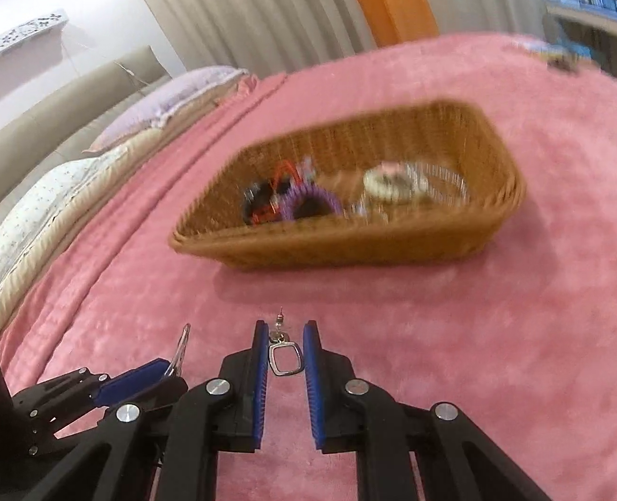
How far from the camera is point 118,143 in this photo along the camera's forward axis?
2.783 feet

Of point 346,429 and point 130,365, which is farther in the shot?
point 130,365

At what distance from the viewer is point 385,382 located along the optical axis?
0.15 m

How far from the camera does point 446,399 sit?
0.13 metres

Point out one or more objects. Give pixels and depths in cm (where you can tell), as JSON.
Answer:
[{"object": "small silver earring", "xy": [286, 358]}, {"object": "pale beaded bracelet", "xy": [390, 183]}, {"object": "basket", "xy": [336, 237], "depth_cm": 17.2}, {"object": "beige headboard", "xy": [4, 143]}, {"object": "purple coil tie", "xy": [315, 193]}]

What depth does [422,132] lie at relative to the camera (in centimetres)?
26.8

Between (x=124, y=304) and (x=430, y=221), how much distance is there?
14.08 inches

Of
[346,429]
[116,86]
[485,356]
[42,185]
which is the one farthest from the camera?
[116,86]

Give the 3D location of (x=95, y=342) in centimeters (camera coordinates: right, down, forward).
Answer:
(-27.0, 11.6, 28.6)

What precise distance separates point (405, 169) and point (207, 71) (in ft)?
4.21

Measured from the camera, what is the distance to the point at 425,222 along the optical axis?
148 millimetres

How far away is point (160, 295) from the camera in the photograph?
0.30m

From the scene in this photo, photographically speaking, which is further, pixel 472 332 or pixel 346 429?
pixel 472 332

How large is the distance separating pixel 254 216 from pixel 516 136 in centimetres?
31.1

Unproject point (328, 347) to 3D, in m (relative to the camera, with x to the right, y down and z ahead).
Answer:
(0.014, 0.062, 0.181)

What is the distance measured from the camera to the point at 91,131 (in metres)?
1.02

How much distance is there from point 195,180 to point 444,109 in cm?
46.6

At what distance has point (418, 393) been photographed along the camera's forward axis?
138mm
